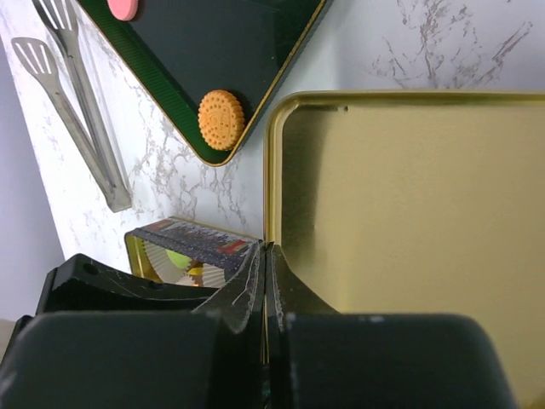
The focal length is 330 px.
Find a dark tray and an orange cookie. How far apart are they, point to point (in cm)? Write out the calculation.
Dark tray: at (188, 48), depth ≈ 28.7 cm
Orange cookie: at (220, 110), depth ≈ 26.6 cm
Gap in the image plane ≈ 6.7 cm
Depth gap = 28.7 - 26.6 = 2.1 cm
Total distance = √(gap in the image plane² + depth gap²) = √(6.7² + 2.1²) = 7.0 cm
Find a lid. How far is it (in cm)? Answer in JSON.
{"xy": [405, 198], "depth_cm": 15.0}
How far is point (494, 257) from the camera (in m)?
0.16
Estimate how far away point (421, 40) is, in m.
0.18
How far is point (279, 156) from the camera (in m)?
0.14
